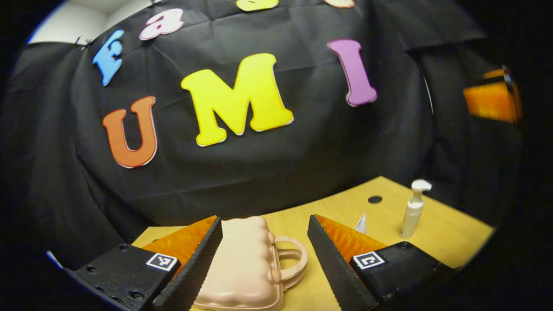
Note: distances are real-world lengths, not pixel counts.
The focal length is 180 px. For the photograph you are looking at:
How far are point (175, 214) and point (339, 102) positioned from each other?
0.773 m

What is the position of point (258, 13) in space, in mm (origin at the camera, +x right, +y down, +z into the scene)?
(-63, -629, 461)

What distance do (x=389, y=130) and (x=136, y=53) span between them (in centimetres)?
113.5

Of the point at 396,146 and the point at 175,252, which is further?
the point at 396,146

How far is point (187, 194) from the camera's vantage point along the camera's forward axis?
56.5 centimetres

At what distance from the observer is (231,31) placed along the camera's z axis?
1.537ft

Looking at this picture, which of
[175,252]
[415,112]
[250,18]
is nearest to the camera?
[175,252]

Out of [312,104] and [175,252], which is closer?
[175,252]

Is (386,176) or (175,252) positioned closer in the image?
(175,252)

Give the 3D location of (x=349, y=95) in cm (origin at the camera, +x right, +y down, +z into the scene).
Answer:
(26.0, -23.4, 54.2)

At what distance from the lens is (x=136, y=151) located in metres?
0.514

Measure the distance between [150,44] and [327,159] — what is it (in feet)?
2.949

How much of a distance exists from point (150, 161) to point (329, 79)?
0.729 meters

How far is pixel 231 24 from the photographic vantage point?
0.463m

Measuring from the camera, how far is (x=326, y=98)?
1.764ft

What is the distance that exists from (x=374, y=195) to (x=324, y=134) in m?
0.311

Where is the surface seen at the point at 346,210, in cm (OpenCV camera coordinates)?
(22.9, 20.6, 51.3)

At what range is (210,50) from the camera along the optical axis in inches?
18.76

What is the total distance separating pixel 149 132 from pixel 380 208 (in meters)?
0.847

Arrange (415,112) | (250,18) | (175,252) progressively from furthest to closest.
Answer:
(415,112) → (250,18) → (175,252)

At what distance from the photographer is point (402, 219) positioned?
0.374 meters

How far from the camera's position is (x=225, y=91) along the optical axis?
1.663 ft

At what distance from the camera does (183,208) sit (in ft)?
1.884
